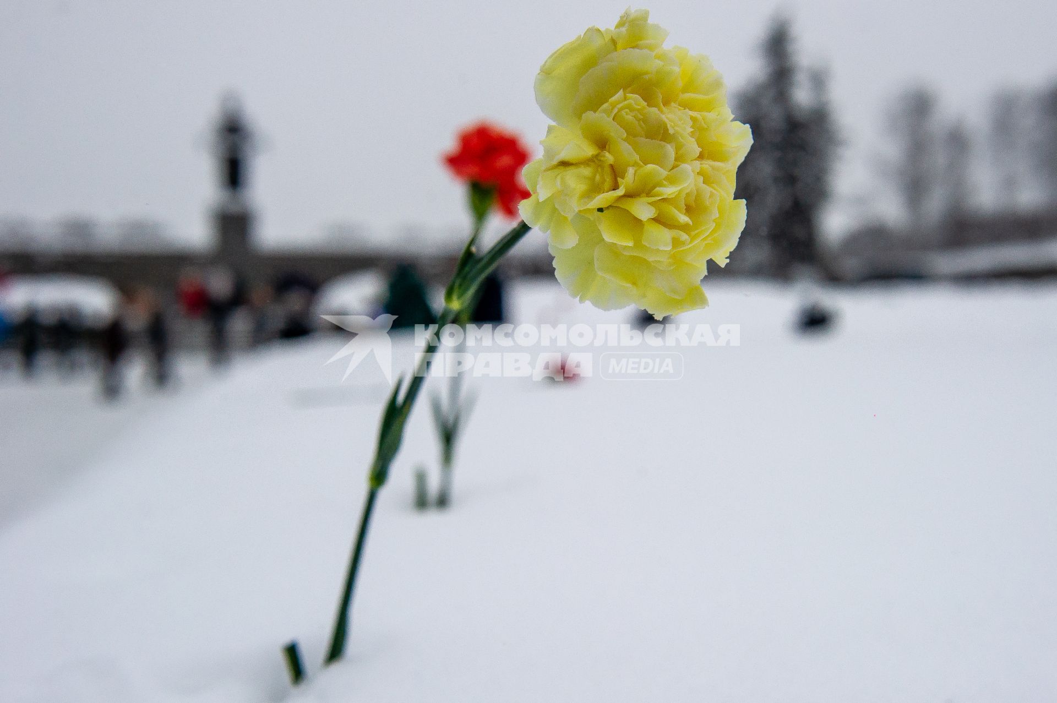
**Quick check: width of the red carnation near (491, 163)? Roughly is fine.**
0.06 metres

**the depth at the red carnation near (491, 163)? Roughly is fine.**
0.54 metres

